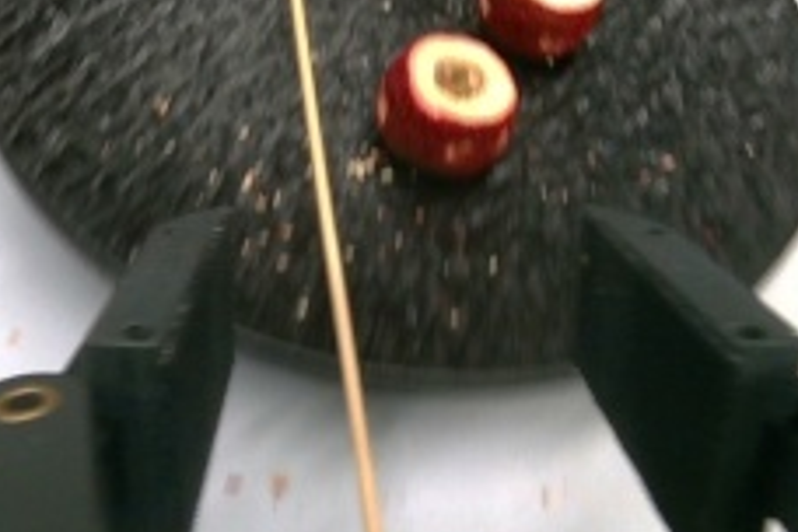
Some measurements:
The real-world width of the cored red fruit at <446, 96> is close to 3.0 centimetres.
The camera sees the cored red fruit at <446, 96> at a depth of 16.3 centimetres.
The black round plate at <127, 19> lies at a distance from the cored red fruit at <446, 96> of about 7.9 centimetres.
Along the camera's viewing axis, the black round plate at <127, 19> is 18.3 centimetres out.
